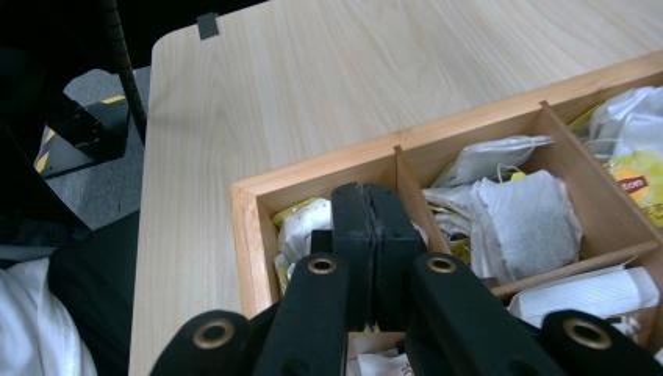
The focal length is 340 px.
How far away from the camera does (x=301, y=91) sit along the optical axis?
294 millimetres

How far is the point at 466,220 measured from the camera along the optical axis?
0.146 meters

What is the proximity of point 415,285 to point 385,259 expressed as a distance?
0.011m

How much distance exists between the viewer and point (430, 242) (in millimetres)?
135

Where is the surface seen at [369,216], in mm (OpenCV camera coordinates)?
(11, 8, 92)

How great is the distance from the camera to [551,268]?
0.413 feet

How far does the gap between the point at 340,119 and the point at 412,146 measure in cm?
12.5

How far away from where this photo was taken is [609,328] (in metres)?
0.054

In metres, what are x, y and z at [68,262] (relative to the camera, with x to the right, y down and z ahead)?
(-0.226, 0.065, 0.290)

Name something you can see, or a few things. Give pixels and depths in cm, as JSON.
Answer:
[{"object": "tea bag", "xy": [302, 227], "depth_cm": 16.2}]

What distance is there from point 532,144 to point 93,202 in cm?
126.7

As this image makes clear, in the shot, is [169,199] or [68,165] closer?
[169,199]

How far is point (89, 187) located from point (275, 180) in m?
1.241

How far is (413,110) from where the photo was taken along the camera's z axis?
26.2 centimetres

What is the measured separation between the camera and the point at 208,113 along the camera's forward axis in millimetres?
301

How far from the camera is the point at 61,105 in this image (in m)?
1.073

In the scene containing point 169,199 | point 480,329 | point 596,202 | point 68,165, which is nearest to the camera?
point 480,329

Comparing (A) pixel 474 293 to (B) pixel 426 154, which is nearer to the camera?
(A) pixel 474 293
